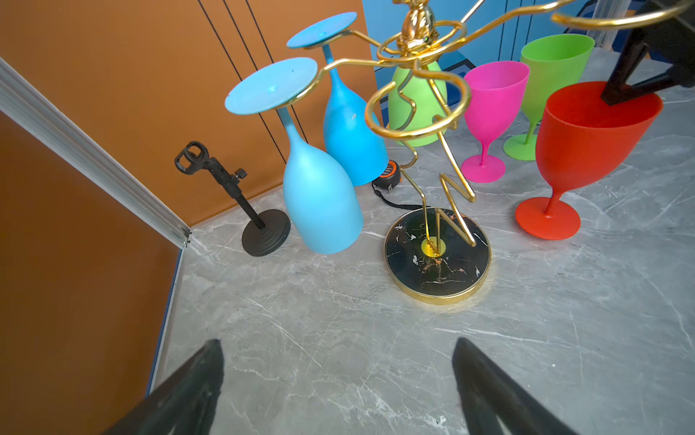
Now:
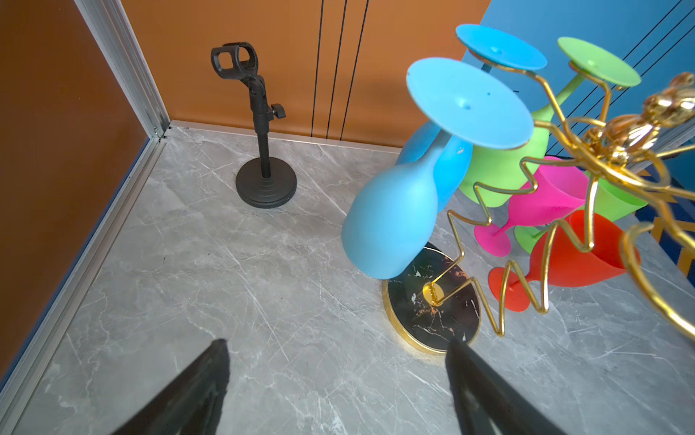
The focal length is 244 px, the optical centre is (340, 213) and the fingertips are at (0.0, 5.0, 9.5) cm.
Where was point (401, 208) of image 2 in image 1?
[302, 184]
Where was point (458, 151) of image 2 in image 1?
[351, 117]
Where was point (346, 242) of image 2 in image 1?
[304, 236]
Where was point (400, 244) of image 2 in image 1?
[327, 213]
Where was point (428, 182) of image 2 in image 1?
[305, 152]
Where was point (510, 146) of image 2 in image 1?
[297, 90]
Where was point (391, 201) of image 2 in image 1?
[293, 185]
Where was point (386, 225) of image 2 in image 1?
[304, 203]
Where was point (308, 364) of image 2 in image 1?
[340, 362]
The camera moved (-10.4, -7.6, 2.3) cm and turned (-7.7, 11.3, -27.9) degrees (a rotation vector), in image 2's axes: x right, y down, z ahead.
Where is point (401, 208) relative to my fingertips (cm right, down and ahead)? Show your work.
Match in image 1: (302, 184)
Lens distortion: small
Corrected for the turn = (302, 184) rotated by (7.7, -11.3, 27.9) degrees = (279, 121)
Shift in x = 279 − 401 = -122 px
Pixels from centre = 279 − 340 = -61 px
Depth = (focal length × move right − pixels from centre × move ahead) ÷ shift = (244 × (-10.4) − (-61) × 2.3) ÷ (-122) = (-2537.6 − (-140.3)) ÷ (-122) = -2397.3 ÷ (-122) = 19.7 cm
Right of the camera = (x − centre x) × depth ÷ focal length = (401 − 340) × 19.7 ÷ 244 = 4.9 cm
Down from the camera = (y − centre y) × depth ÷ focal length = (208 − 213) × 19.7 ÷ 244 = -0.4 cm
From the fingertips = (right, down, depth) − fingertips = (4.9, -0.4, 19.7) − (0.0, 5.0, 9.5) = (4.9, -5.4, 10.2) cm
Would the fingertips close on that exact spot? no
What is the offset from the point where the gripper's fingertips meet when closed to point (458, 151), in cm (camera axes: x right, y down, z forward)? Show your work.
Match in image 1: (351, 117)
Lens distortion: small
Corrected for the turn = (351, 117) rotated by (7.7, -11.3, 27.9) degrees = (358, 85)
Shift in x = 358 − 458 = -100 px
Pixels from centre = 358 − 340 = 18 px
Depth = (focal length × move right − pixels from centre × move ahead) ÷ shift = (244 × (-10.4) − 18 × 2.3) ÷ (-100) = (-2537.6 − 41.4) ÷ (-100) = -2579 ÷ (-100) = 25.8 cm
Right of the camera ≈ 12.5 cm
Down from the camera ≈ -6.1 cm
From the fingertips = (right, down, depth) − fingertips = (12.5, -6.1, 25.8) − (0.0, 5.0, 9.5) = (12.5, -11.1, 16.3) cm
Would the fingertips close on that exact spot? no
